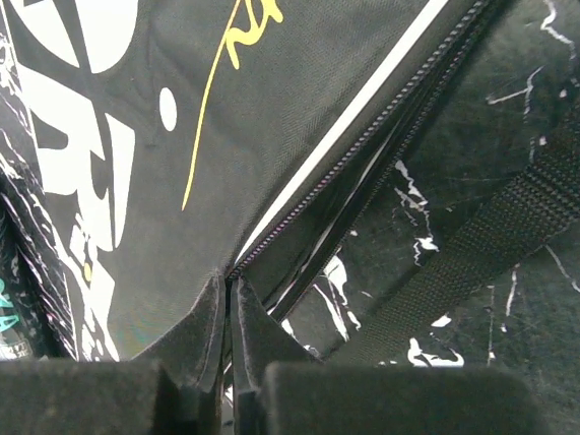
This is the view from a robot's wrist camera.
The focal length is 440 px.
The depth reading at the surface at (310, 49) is 5.5 in.
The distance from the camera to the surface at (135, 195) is 9.5 in.
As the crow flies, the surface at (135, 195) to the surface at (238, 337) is 6.8 in.
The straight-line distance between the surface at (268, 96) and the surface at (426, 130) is 2.1 in.
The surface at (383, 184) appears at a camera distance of 6.2 in.
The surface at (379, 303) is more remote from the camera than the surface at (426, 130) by 1.8 in.
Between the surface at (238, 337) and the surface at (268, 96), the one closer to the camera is the surface at (238, 337).
